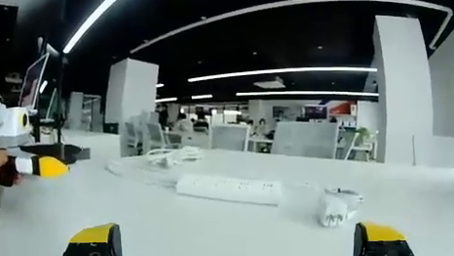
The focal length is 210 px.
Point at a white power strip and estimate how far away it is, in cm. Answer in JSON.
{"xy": [222, 188], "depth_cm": 37.1}
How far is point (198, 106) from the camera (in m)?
5.049
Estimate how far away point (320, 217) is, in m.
0.285
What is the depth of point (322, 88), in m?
4.405
